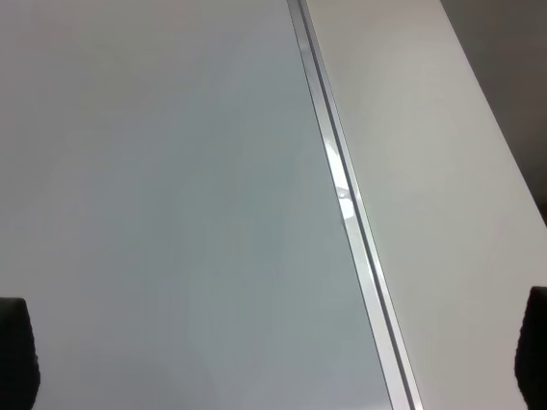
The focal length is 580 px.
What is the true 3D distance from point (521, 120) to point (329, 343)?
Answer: 77.9 cm.
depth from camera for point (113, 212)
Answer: 44.0 cm.
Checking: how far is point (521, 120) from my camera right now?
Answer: 102.0 cm.
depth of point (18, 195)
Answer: 44.5 cm.
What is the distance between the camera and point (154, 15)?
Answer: 57.7 cm.
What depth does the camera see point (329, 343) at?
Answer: 38.6 cm.
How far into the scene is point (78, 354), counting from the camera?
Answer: 37.7 cm.
